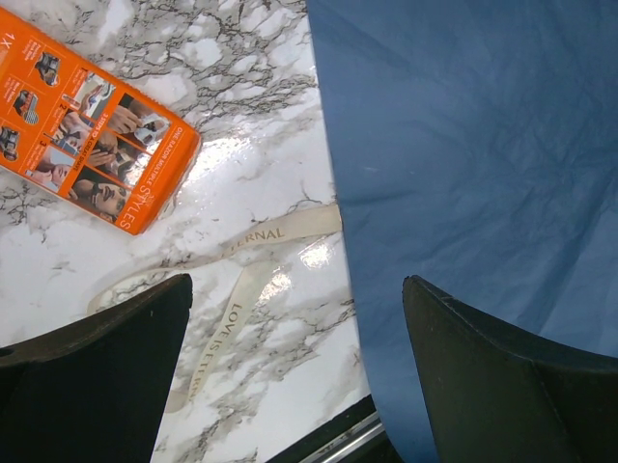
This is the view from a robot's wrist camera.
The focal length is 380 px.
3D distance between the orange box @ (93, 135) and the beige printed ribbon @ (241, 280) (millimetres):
169
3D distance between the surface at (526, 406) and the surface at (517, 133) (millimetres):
365
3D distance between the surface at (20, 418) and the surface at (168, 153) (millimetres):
261
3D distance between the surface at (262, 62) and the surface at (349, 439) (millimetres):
386
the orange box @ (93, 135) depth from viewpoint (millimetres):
286
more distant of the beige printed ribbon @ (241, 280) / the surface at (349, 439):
surface at (349, 439)
